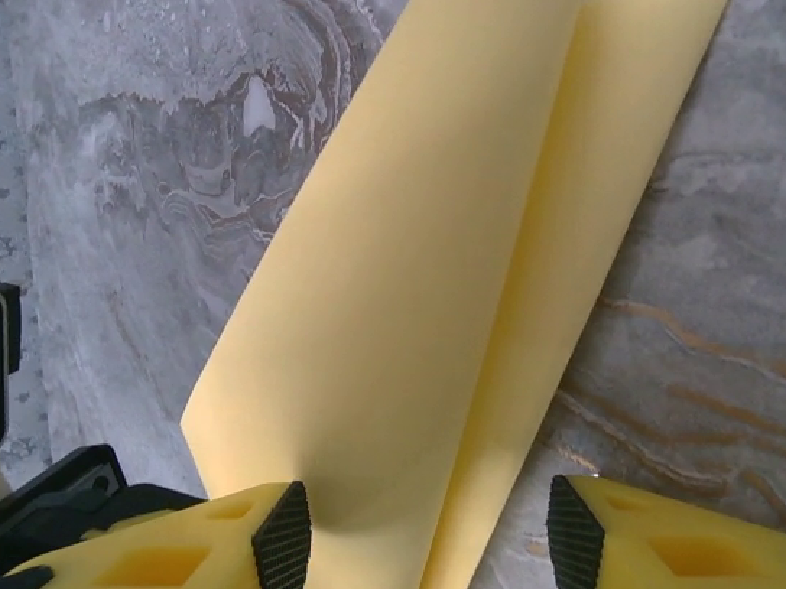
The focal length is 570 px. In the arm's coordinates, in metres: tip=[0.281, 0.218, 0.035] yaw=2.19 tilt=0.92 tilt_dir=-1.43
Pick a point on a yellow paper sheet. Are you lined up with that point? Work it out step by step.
Yellow paper sheet: at (396, 345)
Spot straight below the gripper: (467, 490)
Offset right in the image ≈ -0.004 m
Offset up in the image ≈ 0.027 m
Image right, in the arm's axes = (cos(yaw), sin(yaw)) = (cos(2.19), sin(2.19)) = (-0.580, 0.814)
Image up, in the arm's axes = (-sin(yaw), cos(yaw)) = (-0.814, -0.580)
Move = offset right × image right + offset up × image up = -0.004 × (-0.580, 0.814) + 0.027 × (-0.814, -0.580) = (-0.020, -0.019) m
New position = tip + move = (0.281, 0.218) + (-0.020, -0.019) = (0.261, 0.199) m
Distance to move = √((-0.020)² + (-0.019)²) = 0.028 m
Lined up (within 0.02 m)? 0.028 ≥ 0.02, so no
